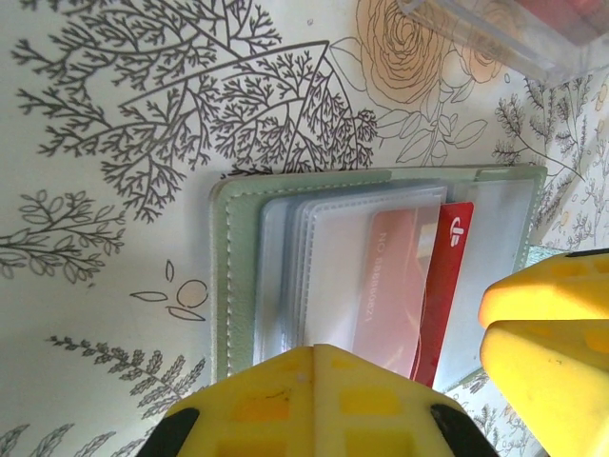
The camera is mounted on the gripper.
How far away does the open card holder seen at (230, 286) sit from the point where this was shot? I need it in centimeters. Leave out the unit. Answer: 8.9
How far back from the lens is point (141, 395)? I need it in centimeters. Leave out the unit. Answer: 8.6
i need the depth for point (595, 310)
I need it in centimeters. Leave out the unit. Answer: 11.7
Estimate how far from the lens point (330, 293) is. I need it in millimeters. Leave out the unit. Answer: 95
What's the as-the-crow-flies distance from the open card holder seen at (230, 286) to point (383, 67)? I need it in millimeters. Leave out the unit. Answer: 71
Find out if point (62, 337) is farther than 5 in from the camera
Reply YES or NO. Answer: NO
